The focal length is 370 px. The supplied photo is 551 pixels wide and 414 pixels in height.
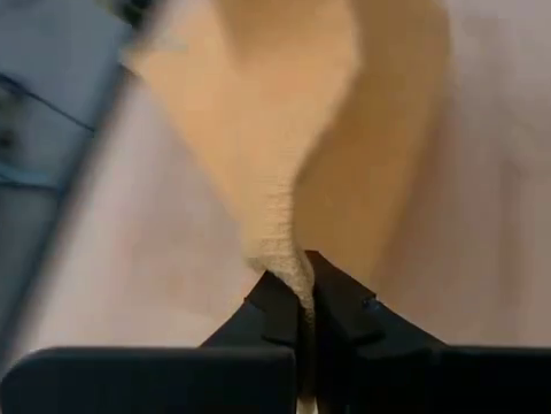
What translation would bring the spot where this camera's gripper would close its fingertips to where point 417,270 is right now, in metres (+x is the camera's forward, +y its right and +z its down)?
(0.186, 0.105, 0.030)

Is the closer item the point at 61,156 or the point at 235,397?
the point at 235,397

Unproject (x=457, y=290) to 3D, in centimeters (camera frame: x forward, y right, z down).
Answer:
(28.0, 13.5, 6.2)

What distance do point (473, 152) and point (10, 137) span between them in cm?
275.1

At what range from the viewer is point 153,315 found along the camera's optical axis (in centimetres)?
37.0

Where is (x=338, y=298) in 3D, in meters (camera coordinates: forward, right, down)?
(0.076, 0.013, 0.019)

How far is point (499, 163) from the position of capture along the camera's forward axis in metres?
0.31

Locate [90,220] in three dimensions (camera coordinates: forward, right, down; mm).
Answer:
(462, -236, 17)

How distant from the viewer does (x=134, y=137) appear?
1.627 feet

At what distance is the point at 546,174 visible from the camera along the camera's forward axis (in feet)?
0.95

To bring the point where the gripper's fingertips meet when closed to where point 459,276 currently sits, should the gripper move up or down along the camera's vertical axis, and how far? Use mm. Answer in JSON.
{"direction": "down", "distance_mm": 32}

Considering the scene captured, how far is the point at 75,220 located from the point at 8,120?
2.47 metres

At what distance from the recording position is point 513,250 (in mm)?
277

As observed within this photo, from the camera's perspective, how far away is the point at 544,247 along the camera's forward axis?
27.1cm

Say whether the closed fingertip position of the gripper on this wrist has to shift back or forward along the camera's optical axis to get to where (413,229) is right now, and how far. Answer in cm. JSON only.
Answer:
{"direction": "forward", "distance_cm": 20.0}

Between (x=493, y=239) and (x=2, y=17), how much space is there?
3.33 metres

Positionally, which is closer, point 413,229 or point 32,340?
point 413,229

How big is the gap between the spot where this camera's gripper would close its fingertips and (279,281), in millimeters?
26

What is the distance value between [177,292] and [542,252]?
0.31 m

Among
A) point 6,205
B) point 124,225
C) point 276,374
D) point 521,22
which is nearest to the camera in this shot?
point 276,374

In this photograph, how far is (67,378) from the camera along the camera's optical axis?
0.114 ft

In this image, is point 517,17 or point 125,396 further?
point 517,17

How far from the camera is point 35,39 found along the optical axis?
8.627 ft

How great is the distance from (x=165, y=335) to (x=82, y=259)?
16.4 cm

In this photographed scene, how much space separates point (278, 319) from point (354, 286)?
23 mm

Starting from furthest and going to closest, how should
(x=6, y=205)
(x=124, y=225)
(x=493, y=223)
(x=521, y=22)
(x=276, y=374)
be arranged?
(x=6, y=205) > (x=124, y=225) > (x=521, y=22) > (x=493, y=223) > (x=276, y=374)

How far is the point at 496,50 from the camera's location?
349mm
